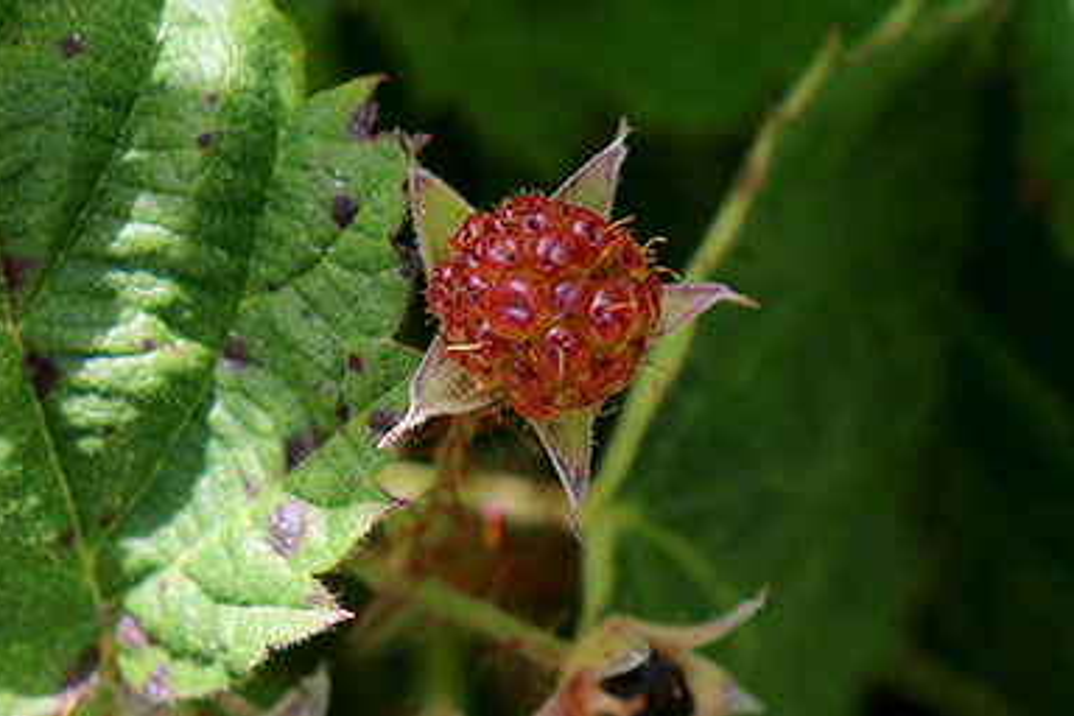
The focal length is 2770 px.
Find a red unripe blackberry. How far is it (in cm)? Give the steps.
Position in the image: (546, 306)
Opposite edges: (451, 255), (641, 356)
Apparent size = sqrt((641 - 451)^2 + (356 - 255)^2) = 215 px
Real size ≈ 1.1 cm
Depth = focal length * real size / apparent size = 2770 * 1.1 / 215 = 14.2 cm
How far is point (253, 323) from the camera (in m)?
0.157
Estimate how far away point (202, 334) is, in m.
0.157
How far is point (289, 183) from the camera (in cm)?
15.6
